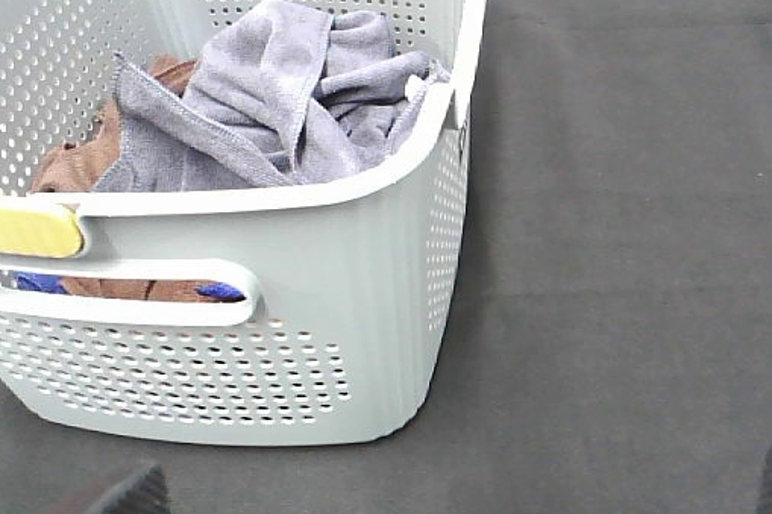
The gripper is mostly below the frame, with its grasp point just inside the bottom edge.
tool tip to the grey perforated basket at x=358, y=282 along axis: 17.9 centimeters
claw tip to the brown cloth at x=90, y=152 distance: 43.4 centimeters
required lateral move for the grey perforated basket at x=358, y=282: left
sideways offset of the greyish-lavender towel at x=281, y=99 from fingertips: left by 10.4 centimeters
